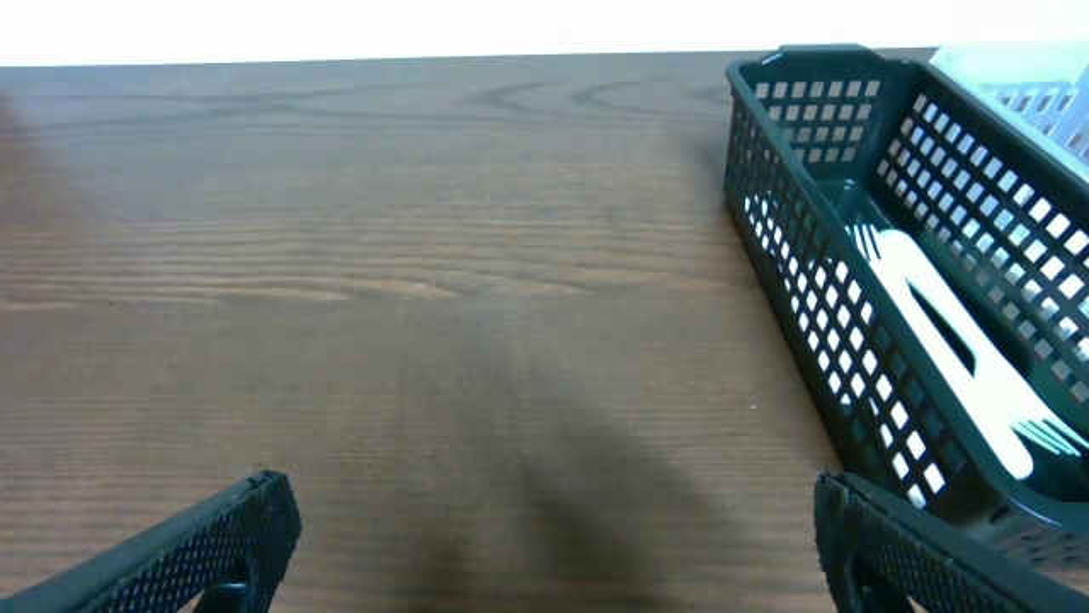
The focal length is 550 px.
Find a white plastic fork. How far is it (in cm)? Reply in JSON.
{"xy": [1004, 406], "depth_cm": 25.3}
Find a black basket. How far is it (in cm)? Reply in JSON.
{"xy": [860, 133], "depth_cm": 36.8}
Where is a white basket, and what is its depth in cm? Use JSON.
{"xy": [1026, 77], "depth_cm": 34.9}
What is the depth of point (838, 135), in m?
0.369
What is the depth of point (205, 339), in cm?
29.7
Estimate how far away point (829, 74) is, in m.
0.344
